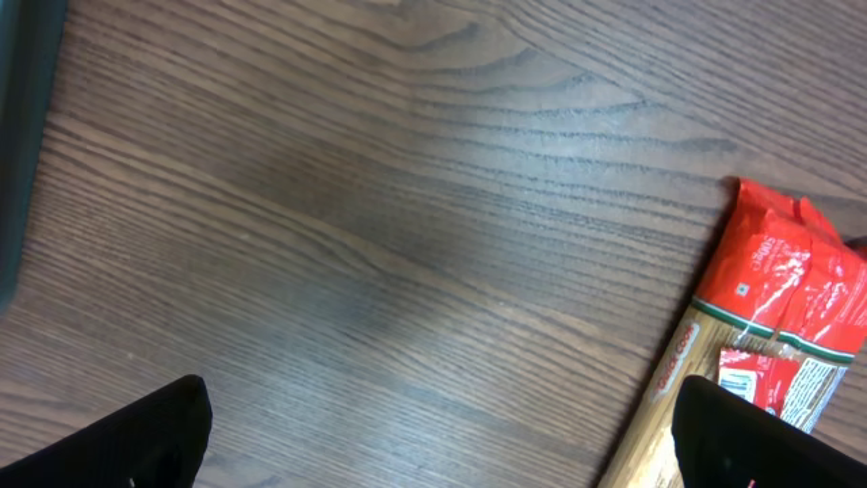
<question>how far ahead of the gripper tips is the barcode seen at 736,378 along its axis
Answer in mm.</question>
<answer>92 mm.</answer>
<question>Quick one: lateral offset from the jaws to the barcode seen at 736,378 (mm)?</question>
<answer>Right 148 mm.</answer>
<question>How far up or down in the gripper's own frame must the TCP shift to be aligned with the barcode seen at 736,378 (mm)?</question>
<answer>Down 80 mm.</answer>
